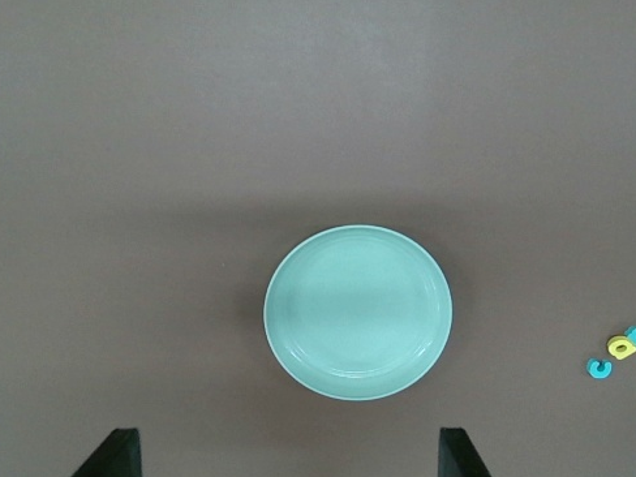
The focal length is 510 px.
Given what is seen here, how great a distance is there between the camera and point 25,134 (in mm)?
515

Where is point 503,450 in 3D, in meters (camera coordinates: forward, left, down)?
(0.596, -0.223, 0.254)

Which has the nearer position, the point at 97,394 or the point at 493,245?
the point at 493,245

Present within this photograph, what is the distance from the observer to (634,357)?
1.853 feet

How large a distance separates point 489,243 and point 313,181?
19.8 cm

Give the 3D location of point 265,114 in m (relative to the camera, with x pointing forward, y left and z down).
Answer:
(0.508, 0.053, -0.124)

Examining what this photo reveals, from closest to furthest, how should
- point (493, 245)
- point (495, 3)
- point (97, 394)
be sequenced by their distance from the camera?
point (495, 3)
point (493, 245)
point (97, 394)

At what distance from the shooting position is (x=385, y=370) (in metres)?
0.56

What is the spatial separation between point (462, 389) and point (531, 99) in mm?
324

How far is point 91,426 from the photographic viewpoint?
0.59 metres

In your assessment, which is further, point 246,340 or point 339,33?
point 246,340

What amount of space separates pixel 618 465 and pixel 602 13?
51.5 centimetres

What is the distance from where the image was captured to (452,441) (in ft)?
0.45

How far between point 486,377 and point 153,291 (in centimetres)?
38.8

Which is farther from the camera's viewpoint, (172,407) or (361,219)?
(172,407)

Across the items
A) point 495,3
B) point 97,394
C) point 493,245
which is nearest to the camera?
point 495,3

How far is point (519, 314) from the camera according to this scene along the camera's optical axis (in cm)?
55.4

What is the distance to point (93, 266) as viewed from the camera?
0.55m

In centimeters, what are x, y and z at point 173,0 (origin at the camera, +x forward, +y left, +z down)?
(48.3, 13.7, -22.6)

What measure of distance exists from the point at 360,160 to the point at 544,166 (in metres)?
0.19

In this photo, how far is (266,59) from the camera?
0.50 metres

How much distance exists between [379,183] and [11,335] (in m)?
0.45

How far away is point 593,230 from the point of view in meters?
0.53
